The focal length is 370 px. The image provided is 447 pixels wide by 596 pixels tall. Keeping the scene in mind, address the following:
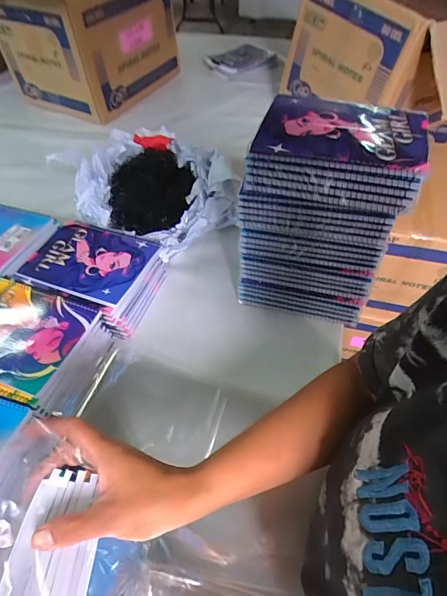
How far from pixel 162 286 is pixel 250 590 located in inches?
17.65

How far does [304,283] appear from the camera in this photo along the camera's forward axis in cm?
57.2

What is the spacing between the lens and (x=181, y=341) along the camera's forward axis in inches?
23.86

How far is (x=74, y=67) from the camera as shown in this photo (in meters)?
0.962

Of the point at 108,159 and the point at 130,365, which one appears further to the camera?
the point at 108,159

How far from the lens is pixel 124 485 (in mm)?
271

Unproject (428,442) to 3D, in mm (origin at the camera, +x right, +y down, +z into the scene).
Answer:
(119, 84, 212)

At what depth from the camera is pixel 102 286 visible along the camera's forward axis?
58.1 cm

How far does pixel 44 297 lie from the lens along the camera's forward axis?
22.38 inches

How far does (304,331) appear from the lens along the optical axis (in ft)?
2.015

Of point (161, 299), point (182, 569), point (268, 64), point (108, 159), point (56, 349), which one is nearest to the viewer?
point (182, 569)

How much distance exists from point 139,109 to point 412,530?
3.738ft

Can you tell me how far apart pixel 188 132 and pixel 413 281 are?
752 millimetres

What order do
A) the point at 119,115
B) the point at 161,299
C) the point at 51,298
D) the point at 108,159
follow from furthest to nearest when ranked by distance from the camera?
the point at 119,115 → the point at 108,159 → the point at 161,299 → the point at 51,298

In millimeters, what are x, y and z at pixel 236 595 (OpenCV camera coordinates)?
(14, 320, 393)

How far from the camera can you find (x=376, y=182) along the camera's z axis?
406 mm

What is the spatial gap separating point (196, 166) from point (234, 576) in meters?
0.672

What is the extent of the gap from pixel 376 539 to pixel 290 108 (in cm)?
47.2

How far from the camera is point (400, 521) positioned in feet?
0.714

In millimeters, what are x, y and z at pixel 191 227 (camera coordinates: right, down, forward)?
(-61, -134, 691)

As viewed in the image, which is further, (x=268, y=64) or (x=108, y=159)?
(x=268, y=64)

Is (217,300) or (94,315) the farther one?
(217,300)

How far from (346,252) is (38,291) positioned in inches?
18.66
